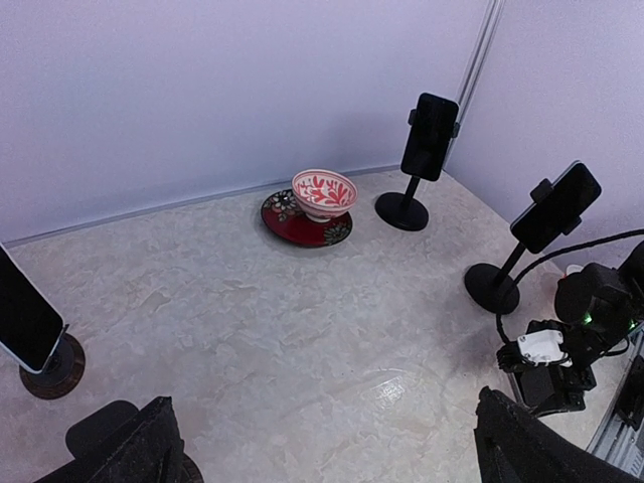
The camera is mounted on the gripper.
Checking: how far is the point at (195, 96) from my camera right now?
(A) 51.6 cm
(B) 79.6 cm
A
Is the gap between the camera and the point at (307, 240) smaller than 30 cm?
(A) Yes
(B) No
B
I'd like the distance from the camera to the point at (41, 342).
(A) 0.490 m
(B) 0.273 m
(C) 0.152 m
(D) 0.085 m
B
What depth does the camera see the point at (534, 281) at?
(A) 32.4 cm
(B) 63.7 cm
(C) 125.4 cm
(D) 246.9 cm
B
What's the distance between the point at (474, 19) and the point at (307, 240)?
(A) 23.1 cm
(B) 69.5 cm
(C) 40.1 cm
B
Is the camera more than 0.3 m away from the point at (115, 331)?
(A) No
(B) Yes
B
